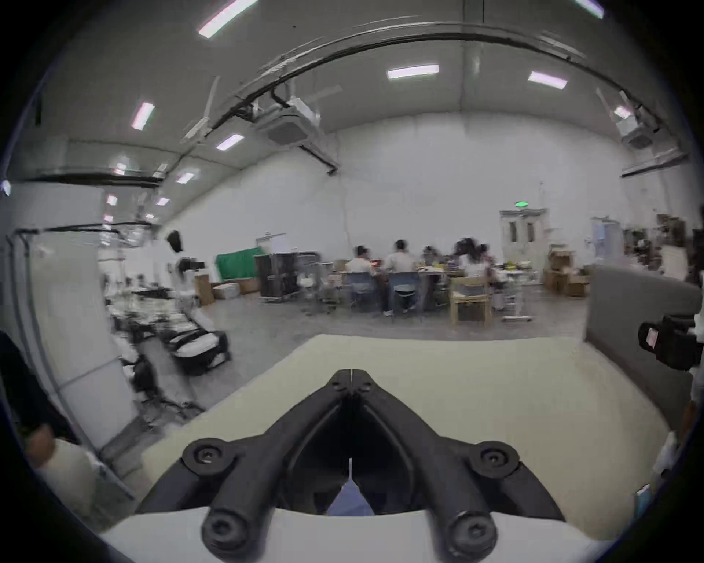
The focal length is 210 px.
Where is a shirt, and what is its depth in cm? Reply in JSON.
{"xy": [399, 261], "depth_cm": 311.0}
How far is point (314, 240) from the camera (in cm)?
685.2
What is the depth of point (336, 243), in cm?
657.1
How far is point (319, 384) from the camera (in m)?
0.921
